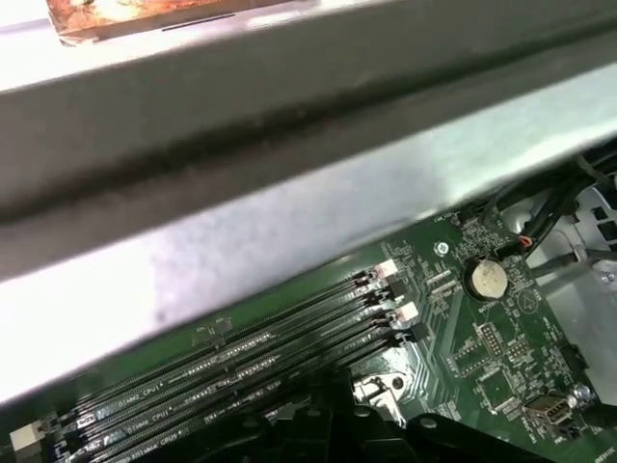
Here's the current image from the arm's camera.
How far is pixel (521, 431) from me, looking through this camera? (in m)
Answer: 0.181 metres
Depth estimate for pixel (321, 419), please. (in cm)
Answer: 10.1 centimetres
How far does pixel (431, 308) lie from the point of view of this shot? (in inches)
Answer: 7.4 inches
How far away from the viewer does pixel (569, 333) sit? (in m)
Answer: 0.214 metres
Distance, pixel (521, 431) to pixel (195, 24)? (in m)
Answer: 0.277 metres
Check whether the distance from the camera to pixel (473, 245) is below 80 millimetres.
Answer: no
